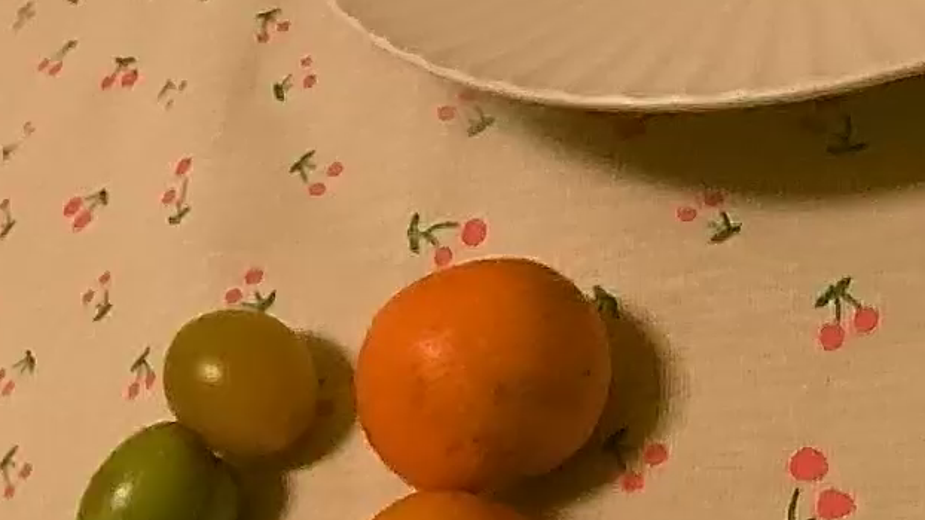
**Exceeds 0.1m in width: the orange fruit at (485, 373)? Reply YES or NO.**
NO.

